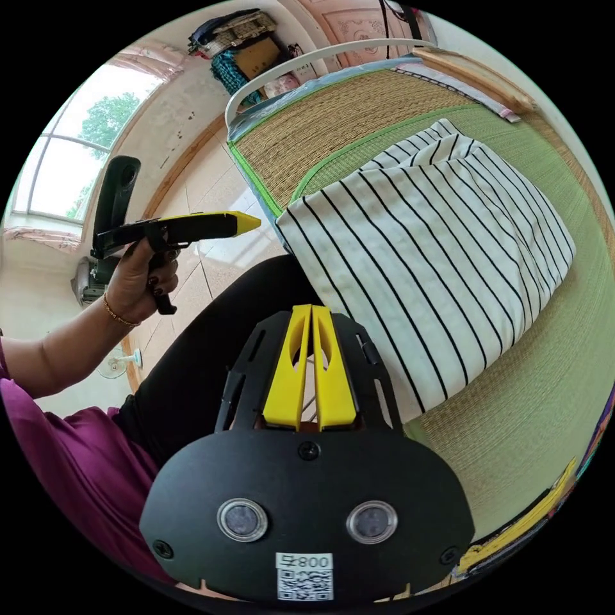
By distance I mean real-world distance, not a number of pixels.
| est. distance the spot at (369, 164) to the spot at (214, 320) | 0.38 metres |
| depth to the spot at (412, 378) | 0.20 metres |
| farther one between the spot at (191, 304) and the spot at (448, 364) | the spot at (191, 304) |
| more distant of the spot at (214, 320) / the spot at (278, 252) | the spot at (278, 252) |
